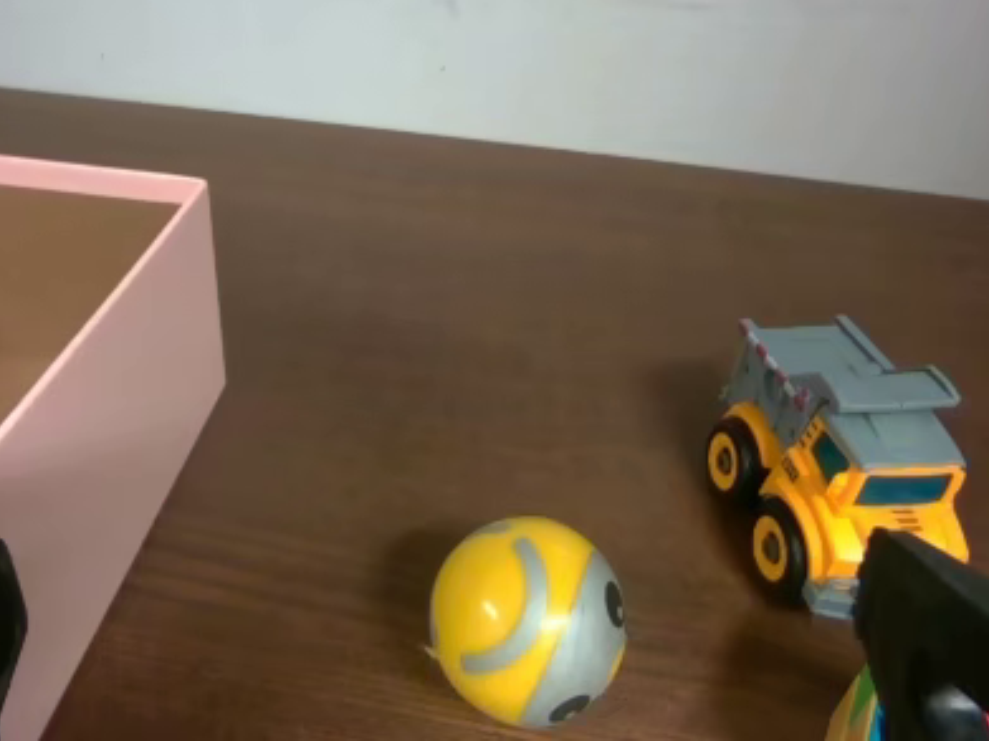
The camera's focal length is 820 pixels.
1. The yellow toy truck at (833, 453): still ahead of the fingertips after they advance 10cm in the direction they face? Answer yes or no.
Yes.
2. What's the lateral misalignment of the yellow toy truck at (833, 453) relative to the jaws? Answer in a sentence.
I need to move sideways to line up with the yellow toy truck at (833, 453), and the move is 13.5cm to the right.
